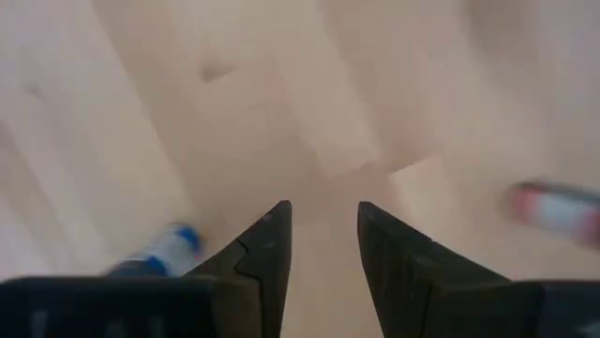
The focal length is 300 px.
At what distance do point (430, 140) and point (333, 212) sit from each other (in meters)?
0.10

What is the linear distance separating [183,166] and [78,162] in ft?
0.27

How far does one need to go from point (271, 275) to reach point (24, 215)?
11.05 inches

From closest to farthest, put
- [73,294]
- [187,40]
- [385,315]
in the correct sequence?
1. [73,294]
2. [385,315]
3. [187,40]

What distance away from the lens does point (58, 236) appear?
0.798 feet

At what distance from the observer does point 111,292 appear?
1.33 inches

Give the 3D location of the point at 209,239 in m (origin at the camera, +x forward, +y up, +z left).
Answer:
(0.251, -0.057, 0.075)

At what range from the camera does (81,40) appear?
8.74 inches

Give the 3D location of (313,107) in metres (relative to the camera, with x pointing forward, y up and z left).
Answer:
(0.247, 0.051, -0.011)

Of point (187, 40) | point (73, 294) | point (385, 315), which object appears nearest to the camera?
point (73, 294)

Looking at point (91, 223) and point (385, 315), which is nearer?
point (385, 315)

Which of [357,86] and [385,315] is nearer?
[385,315]

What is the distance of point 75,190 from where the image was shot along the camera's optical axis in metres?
0.24

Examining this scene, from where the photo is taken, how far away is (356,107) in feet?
0.82

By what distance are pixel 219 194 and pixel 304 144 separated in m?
0.08

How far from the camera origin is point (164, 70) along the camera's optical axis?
0.24 meters

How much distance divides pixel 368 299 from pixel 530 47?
9.93 inches

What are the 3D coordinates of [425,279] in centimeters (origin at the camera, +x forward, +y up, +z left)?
(6.5, -2.4, -2.7)

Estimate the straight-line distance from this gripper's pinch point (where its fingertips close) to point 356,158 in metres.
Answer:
0.15

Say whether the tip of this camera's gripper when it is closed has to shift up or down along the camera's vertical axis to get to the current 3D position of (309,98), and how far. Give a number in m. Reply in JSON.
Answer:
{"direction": "up", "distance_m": 0.077}

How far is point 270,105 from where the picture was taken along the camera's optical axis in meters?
0.24

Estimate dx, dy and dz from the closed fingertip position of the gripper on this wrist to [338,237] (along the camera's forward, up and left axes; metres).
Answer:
(0.149, -0.038, -0.022)

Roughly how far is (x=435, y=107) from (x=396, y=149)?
4.7 cm

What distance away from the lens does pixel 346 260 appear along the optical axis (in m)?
0.26

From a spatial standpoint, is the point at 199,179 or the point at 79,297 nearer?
the point at 79,297

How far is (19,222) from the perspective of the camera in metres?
0.24

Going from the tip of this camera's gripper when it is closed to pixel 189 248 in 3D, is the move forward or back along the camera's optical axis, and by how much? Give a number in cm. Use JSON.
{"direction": "forward", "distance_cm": 11.4}
